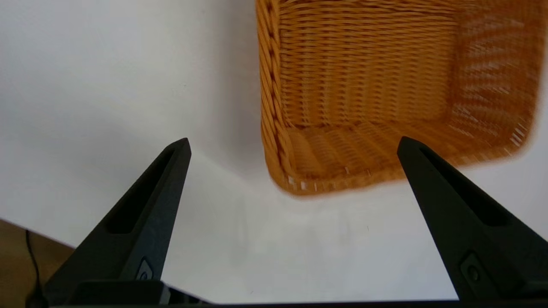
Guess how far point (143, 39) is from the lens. ~20.3 centimeters
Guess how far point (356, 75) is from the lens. ~26.5 centimeters
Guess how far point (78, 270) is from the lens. ~6.4 centimeters
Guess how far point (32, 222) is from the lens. ~20.2 centimeters
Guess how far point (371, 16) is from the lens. ~25.5 centimeters
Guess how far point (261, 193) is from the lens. ~26.4 centimeters
